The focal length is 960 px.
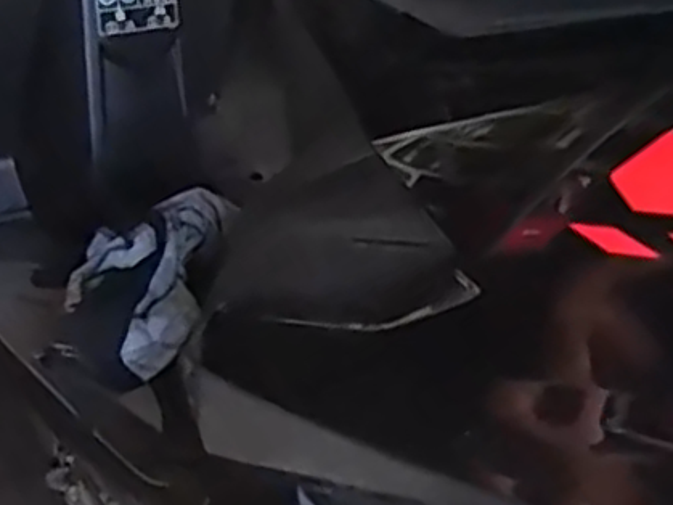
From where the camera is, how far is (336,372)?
0.421m

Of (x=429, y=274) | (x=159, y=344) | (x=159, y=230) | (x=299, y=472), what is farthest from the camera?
(x=159, y=230)

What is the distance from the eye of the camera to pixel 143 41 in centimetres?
81.3

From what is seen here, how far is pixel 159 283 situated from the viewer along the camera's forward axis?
683 millimetres

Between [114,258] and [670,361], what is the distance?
1.529ft

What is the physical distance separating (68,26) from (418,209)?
0.495 meters

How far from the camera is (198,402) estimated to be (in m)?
0.531

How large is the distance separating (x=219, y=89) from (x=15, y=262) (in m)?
0.312

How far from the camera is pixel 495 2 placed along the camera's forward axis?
38.9 cm

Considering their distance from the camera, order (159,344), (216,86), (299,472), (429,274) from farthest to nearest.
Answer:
(216,86) > (159,344) > (299,472) > (429,274)

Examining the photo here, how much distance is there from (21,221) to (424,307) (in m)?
0.563

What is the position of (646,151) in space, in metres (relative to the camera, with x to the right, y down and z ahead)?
(0.091, -0.030, 0.290)

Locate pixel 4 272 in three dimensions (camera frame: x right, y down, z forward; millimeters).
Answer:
(-272, 17, 770)

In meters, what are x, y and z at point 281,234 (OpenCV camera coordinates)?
(-0.028, -0.010, 0.495)

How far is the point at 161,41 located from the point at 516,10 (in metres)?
0.502

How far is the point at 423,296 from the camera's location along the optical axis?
1.262ft

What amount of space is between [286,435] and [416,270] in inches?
4.56

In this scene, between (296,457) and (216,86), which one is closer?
(296,457)

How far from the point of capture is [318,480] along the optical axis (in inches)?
16.82

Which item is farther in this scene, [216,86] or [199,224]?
[216,86]

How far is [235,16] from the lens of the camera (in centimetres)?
92.7

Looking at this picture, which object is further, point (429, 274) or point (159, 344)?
point (159, 344)

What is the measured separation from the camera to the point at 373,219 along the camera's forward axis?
0.407m
